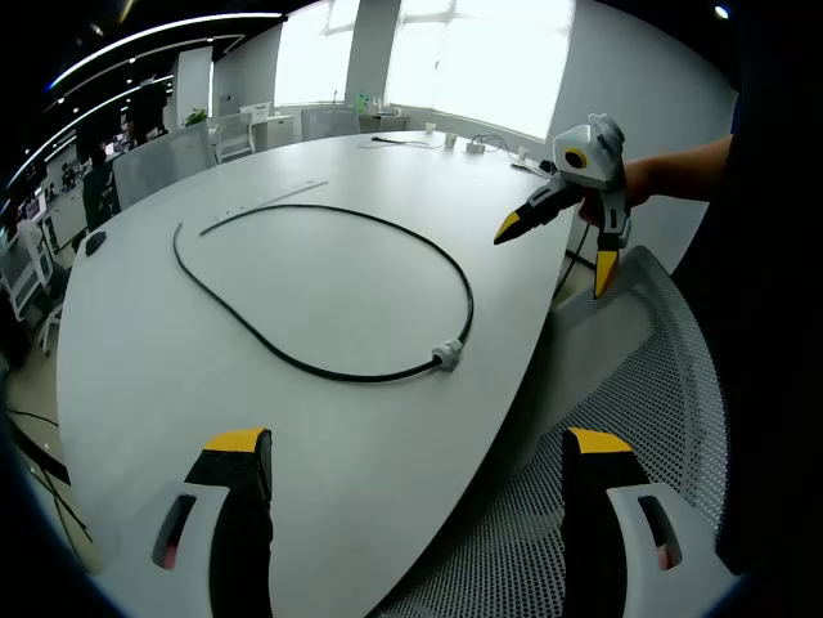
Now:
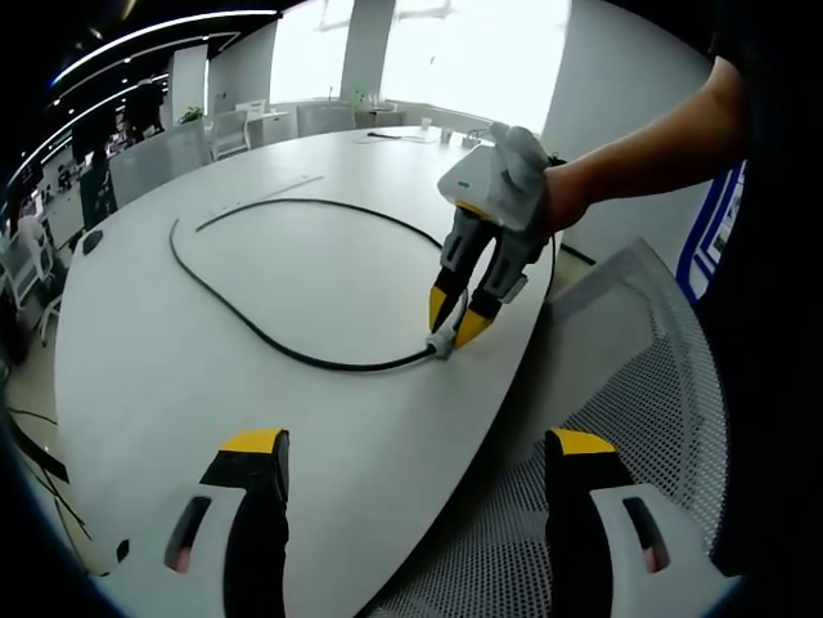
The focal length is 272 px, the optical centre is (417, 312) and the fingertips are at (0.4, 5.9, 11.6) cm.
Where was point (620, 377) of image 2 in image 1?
[623, 387]
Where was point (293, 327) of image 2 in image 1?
[296, 337]
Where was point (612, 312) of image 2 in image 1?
[617, 321]
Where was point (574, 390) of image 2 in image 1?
[577, 400]
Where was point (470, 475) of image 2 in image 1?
[474, 484]
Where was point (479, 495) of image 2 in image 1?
[481, 502]
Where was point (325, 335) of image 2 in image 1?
[328, 345]
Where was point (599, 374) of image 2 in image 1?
[601, 384]
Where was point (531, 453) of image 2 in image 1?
[533, 460]
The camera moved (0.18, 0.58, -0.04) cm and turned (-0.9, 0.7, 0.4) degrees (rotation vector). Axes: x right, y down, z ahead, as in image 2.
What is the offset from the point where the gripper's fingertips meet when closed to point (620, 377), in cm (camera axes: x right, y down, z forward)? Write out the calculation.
Same point in image 1: (623, 387)
Lens distortion: too large to triangulate
Depth by eye: about 18.9 cm
Right of the camera: about 18.2 cm
Down from the camera: about 5.9 cm
From the fingertips = (right, down, depth) - fingertips = (18.2, 5.9, 18.9) - (0.4, 5.9, 11.6) = (17.8, 0.0, 7.3) cm
Between the fingers? no
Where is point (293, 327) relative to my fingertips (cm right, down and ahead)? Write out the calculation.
Same point in image 1: (296, 337)
Lens distortion: small
Without the rotation = (296, 337) rotated by (0.9, -0.7, -0.4) degrees = (292, 334)
Disparity in y = 334 - 327 = 7 px, too small to triangulate
Depth by eye: about 26.8 cm
Right of the camera: about -13.1 cm
Down from the camera: about 1.6 cm
From the fingertips = (right, down, depth) - fingertips = (-13.1, 1.6, 26.8) - (0.4, 5.9, 11.6) = (-13.5, -4.3, 15.2) cm
Between the fingers? no
